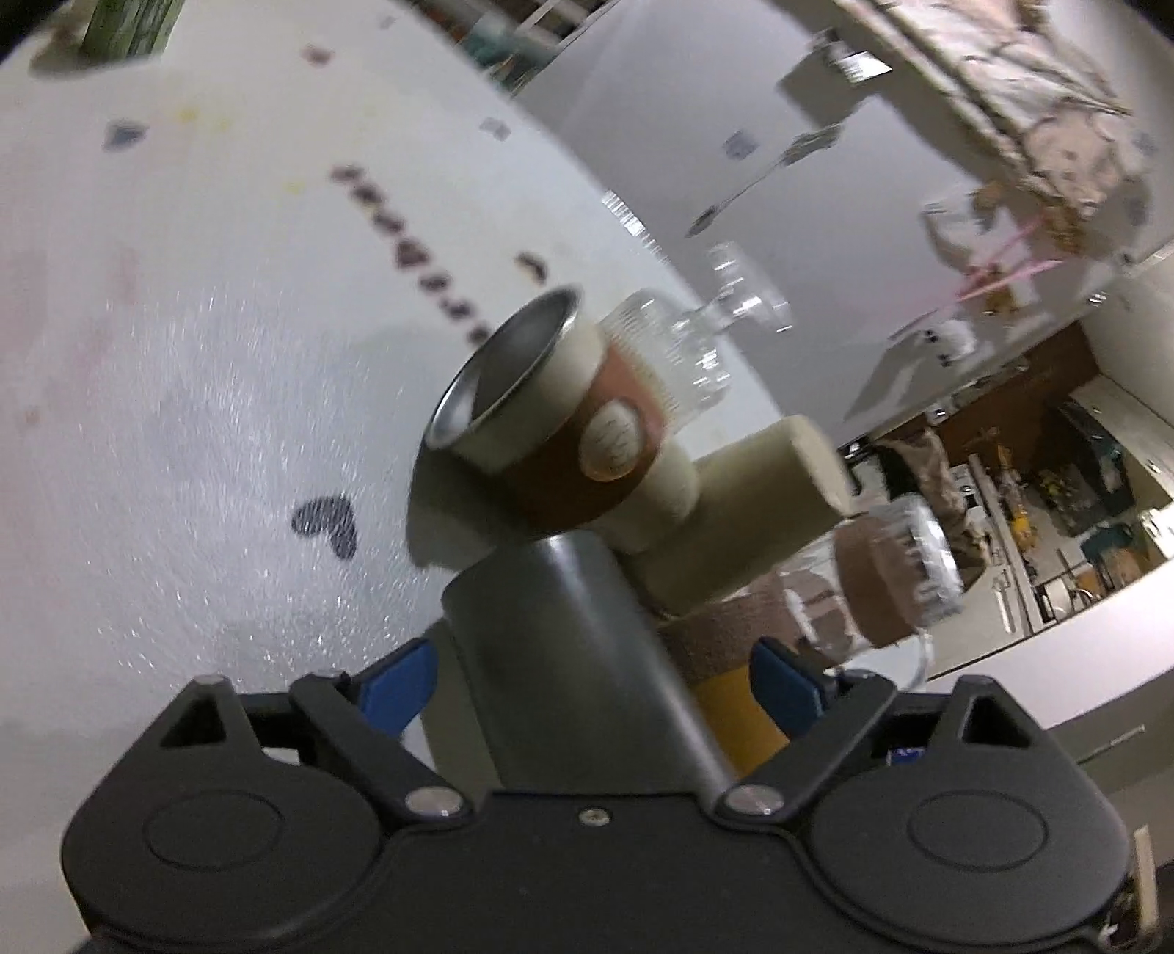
the beige cup located at (548,409) grip opening: 7 centimetres
measured depth of the beige cup located at (548,409): 17 centimetres
the beige cup located at (548,409) longest dimension: 11 centimetres
